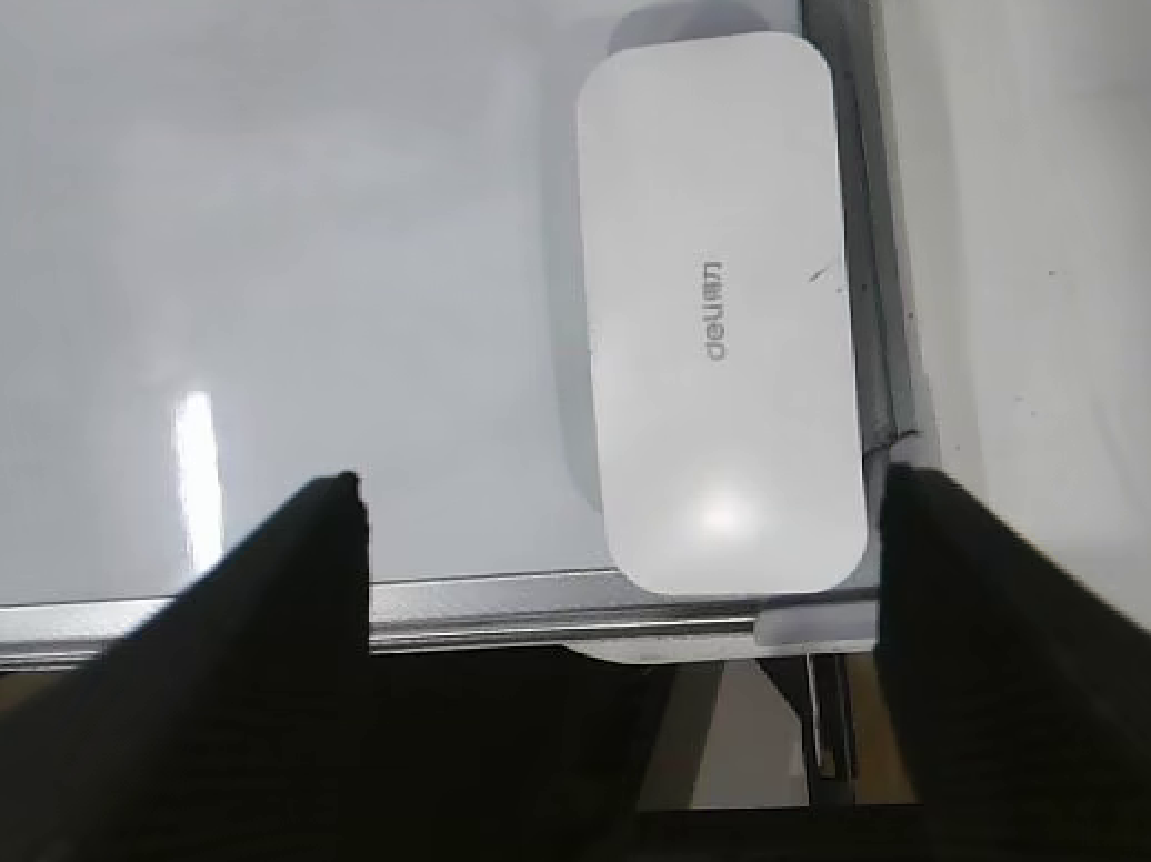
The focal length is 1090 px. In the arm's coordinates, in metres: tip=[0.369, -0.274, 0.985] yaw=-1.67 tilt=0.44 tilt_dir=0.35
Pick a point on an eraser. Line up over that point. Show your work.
Eraser: at (721, 314)
Where the gripper would land: (724, 399)
Offset right in the image ≈ -0.001 m
Offset up in the image ≈ 0.021 m
Image right, in the arm's axes = (cos(yaw), sin(yaw)) = (cos(-1.67), sin(-1.67)) = (-0.099, -0.995)
Image up, in the arm's axes = (-sin(yaw), cos(yaw)) = (0.995, -0.099)
Move = offset right * image right + offset up * image up = -0.001 * (-0.099, -0.995) + 0.021 * (0.995, -0.099) = (0.021, -0.001) m
New position = tip + move = (0.369, -0.274) + (0.021, -0.001) = (0.390, -0.275) m
Distance to move = sqrt(0.021^2 + (-0.001)^2) = 0.021 m
Already lined up (within 0.02 m)? 0.021 >= 0.02, so no
